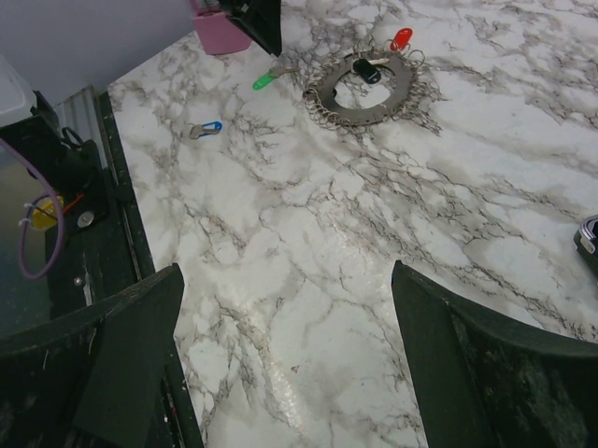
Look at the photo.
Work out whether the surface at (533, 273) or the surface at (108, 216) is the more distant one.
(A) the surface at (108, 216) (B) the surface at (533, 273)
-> (A)
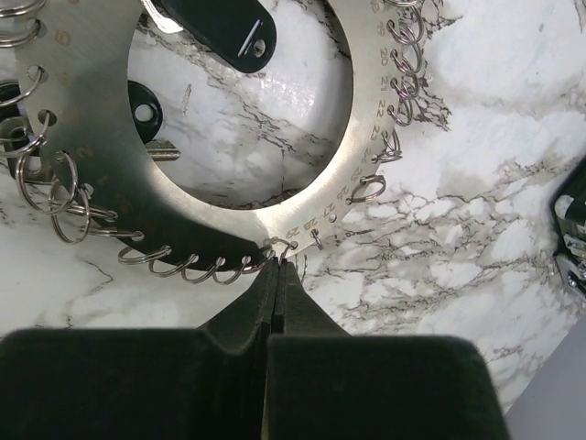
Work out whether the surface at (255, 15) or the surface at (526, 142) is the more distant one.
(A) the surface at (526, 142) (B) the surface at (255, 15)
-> (A)
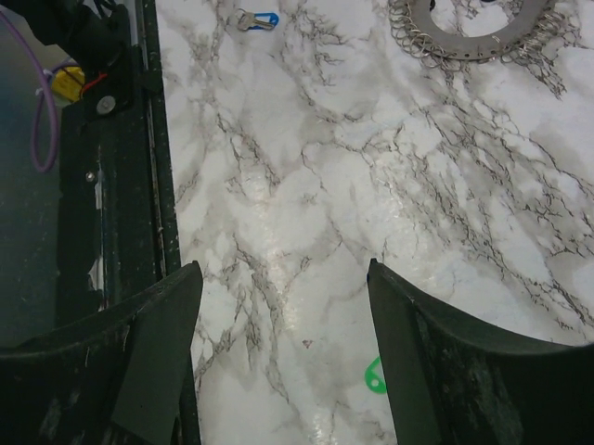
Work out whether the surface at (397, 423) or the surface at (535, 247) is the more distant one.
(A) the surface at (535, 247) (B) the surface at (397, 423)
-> (A)
